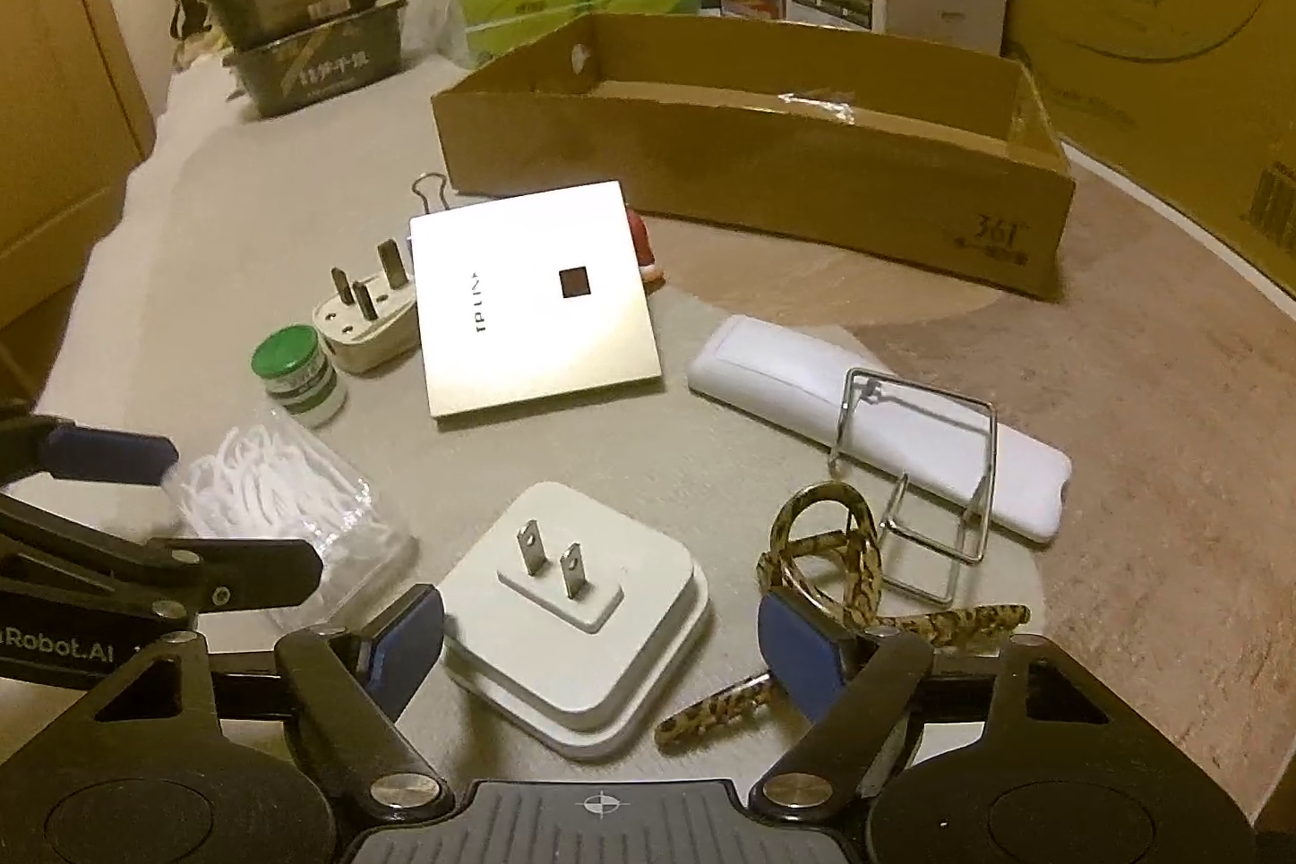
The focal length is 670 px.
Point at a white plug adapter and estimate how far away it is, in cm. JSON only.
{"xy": [569, 628], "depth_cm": 16.0}
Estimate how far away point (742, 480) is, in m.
0.220
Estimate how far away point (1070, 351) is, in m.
0.244
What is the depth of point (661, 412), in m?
0.244
